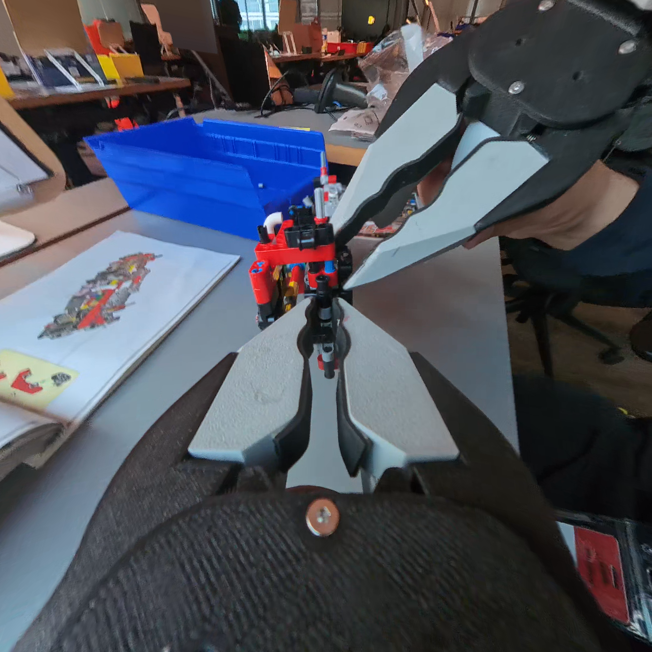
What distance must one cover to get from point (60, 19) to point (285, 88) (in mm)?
1301

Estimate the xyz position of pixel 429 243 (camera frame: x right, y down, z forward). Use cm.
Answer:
(4.8, -3.8, 12.6)

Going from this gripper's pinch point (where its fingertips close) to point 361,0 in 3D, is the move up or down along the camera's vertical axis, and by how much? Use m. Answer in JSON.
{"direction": "up", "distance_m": 5.426}

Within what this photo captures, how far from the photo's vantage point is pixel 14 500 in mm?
167

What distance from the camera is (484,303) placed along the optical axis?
309 millimetres

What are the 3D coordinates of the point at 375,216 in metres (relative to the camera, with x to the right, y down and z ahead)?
(0.030, -0.067, 0.167)

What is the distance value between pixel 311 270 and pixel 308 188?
36.0 cm

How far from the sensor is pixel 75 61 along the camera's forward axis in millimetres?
1365

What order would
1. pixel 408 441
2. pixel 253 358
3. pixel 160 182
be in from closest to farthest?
pixel 408 441 → pixel 253 358 → pixel 160 182

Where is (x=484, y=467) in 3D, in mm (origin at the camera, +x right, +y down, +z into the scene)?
(36, 32, 61)

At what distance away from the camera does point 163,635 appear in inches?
1.49

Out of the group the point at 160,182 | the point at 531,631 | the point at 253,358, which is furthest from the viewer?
the point at 160,182

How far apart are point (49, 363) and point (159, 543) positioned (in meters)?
0.28

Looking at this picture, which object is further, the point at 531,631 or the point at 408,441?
the point at 408,441

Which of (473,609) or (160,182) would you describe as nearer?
(473,609)

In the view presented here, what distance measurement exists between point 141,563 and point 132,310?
0.30 m

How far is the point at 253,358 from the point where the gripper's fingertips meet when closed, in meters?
0.07

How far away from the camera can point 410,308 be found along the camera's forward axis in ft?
0.99

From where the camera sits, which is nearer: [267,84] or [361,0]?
[267,84]

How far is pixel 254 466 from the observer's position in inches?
2.52

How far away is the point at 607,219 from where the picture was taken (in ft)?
0.60

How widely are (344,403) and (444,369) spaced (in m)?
0.20

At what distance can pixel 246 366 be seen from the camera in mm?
89

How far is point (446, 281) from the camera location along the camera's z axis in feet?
1.11

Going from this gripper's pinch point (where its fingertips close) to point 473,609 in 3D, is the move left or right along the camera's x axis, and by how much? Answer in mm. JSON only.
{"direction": "right", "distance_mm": 22}

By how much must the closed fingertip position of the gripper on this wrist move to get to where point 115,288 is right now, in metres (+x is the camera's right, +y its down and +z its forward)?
(-0.238, -0.027, 0.156)

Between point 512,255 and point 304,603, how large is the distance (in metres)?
1.05
